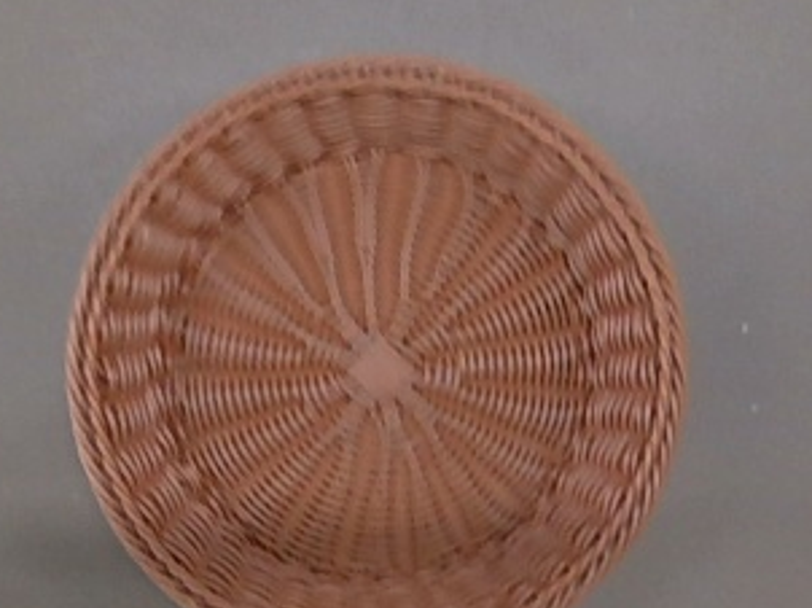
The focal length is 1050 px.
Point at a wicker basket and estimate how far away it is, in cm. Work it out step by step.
Pixel: (380, 359)
Edges: (159, 582), (595, 146)
Size in pixels = √((595 − 159)² + (582 − 146)²) = 617 px
Actual size ≈ 29.3 cm
Depth = focal length × actual size / size in pixels = 1050 × 29.3 / 617 = 49.9 cm
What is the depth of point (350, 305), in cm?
53.7
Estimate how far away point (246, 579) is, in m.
0.530
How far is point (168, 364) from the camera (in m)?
0.535
